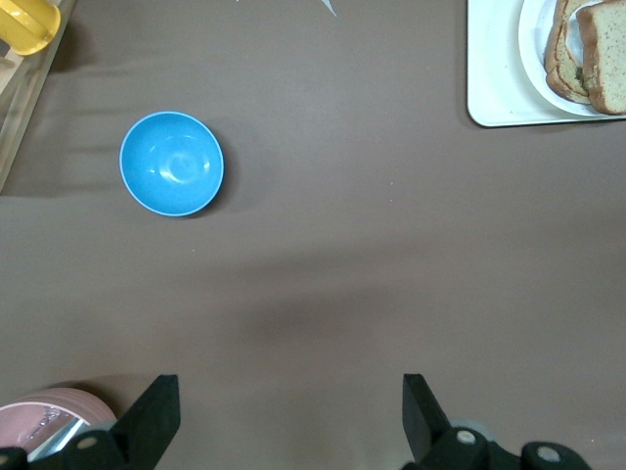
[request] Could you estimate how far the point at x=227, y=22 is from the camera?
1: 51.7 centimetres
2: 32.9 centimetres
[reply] 1
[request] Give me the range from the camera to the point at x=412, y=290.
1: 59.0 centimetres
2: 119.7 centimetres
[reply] 1
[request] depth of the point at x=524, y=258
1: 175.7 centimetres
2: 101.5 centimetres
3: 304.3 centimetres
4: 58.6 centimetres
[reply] 4
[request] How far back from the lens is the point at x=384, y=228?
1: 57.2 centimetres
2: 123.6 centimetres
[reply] 1
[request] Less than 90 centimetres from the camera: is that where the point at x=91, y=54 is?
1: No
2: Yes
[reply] 2
